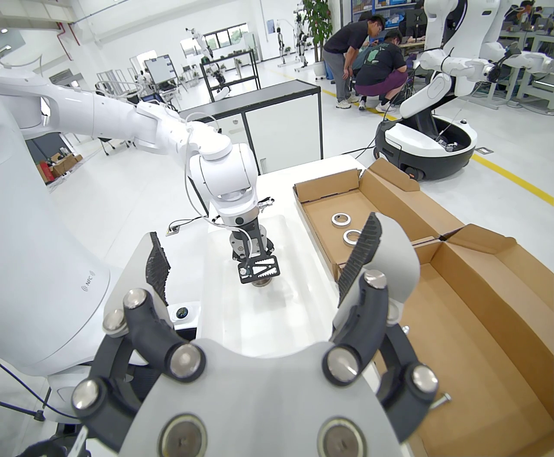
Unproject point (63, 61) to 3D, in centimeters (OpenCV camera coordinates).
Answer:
(-504.4, -396.4, 480.5)

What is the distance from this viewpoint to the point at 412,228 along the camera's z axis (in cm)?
46.6

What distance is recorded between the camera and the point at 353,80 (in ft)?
10.76

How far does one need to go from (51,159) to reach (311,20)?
5.54 metres

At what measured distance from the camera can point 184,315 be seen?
1.533 feet

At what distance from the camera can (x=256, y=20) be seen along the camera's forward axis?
201.52 inches

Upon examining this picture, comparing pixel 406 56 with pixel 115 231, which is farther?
pixel 406 56

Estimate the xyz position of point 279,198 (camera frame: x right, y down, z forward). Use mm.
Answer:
(43, -73, 722)

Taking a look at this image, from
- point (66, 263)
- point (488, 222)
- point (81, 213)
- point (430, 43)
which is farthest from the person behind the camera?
point (81, 213)

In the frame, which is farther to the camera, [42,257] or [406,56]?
[406,56]

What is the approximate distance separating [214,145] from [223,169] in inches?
1.54

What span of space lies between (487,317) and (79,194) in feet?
13.01

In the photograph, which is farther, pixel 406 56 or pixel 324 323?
pixel 406 56

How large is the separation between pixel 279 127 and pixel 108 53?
22.417 feet

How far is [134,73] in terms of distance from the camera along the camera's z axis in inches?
195.12

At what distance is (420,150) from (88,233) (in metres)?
3.06

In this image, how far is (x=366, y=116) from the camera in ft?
9.69

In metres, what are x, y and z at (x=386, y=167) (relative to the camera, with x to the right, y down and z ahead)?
(0.387, -0.167, 0.655)

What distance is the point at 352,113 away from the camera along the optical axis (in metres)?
3.19

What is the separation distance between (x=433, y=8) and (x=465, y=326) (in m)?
1.61

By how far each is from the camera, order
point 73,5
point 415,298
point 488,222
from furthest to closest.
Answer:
point 73,5 > point 488,222 > point 415,298

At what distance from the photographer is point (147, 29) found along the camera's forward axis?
16.037 ft

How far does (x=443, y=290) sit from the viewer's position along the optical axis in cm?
38.0
